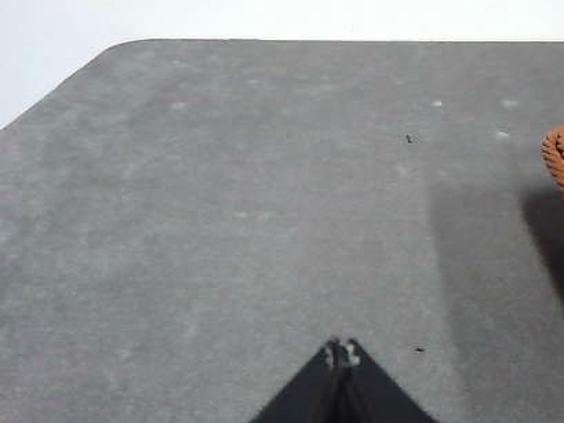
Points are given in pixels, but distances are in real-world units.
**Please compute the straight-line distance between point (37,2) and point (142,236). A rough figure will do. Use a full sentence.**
The distance of point (37,2) from point (142,236) is about 47 cm.

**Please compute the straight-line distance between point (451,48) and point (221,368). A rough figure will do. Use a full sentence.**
The distance of point (451,48) from point (221,368) is about 53 cm.

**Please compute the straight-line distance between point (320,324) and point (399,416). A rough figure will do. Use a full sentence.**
The distance of point (320,324) from point (399,416) is about 22 cm.

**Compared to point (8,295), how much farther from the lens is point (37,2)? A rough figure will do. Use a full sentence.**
Along the optical axis, point (37,2) lies beyond point (8,295) by 40 cm.

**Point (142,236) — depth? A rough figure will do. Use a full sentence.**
From the viewpoint of this photo, point (142,236) is 39 cm away.

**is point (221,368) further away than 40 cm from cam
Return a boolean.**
False

